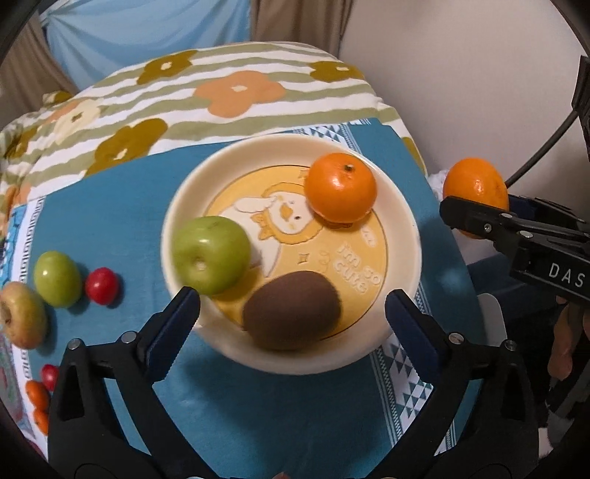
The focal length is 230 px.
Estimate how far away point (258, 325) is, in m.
0.122
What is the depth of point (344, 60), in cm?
100.2
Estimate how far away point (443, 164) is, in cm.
65.4
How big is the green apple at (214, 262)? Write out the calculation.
True size: about 4.7 cm
Edge pixels: (199, 217), (224, 290)
Apparent size = sqrt((224 - 199)^2 + (290 - 217)^2) = 77 px
